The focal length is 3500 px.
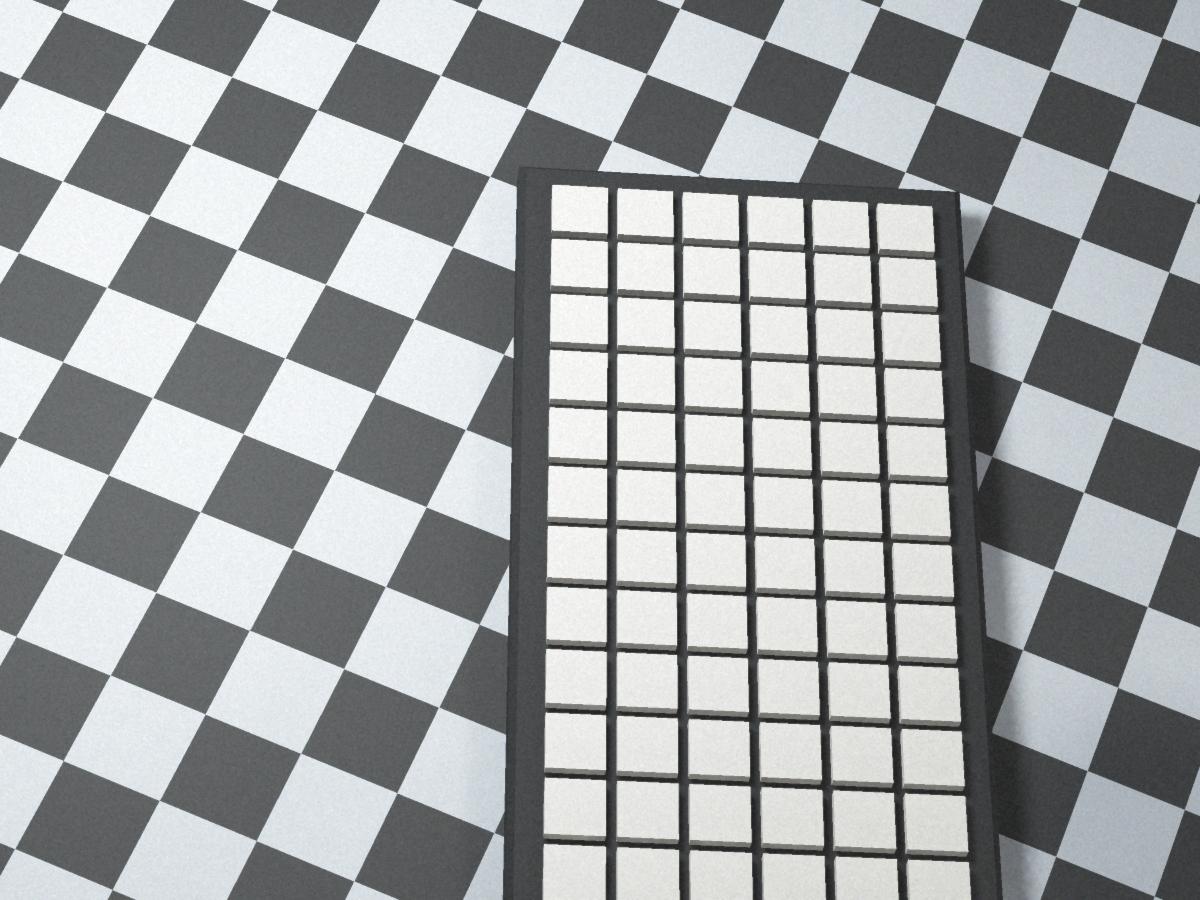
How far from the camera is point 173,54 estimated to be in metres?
1.05

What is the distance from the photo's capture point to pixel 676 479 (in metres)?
0.97

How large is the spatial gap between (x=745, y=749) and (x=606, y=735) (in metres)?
0.04

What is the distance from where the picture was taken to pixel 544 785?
914mm

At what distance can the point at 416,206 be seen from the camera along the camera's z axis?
1.02m

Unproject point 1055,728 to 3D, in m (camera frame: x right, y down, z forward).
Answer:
(0.124, 0.076, 0.955)

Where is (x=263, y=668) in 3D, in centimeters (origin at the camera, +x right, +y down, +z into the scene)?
(-9.0, 5.9, 94.2)

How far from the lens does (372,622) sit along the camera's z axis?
3.124 feet

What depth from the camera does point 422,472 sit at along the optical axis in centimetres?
97.8

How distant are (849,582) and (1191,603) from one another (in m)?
0.10

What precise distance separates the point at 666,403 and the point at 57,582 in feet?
0.57

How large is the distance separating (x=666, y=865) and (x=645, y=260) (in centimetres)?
18.9

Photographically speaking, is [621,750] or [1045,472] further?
[1045,472]

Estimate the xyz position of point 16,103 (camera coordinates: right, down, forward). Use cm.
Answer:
(-17.2, -10.2, 103.1)

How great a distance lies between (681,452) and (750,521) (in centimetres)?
2.8

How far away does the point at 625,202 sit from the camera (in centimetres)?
101.2

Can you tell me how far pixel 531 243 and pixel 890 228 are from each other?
4.12 inches

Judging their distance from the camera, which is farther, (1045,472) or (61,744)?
(1045,472)

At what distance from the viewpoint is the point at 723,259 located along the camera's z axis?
39.55 inches

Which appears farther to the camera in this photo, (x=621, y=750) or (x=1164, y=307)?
(x=1164, y=307)

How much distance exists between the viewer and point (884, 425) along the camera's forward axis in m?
0.98
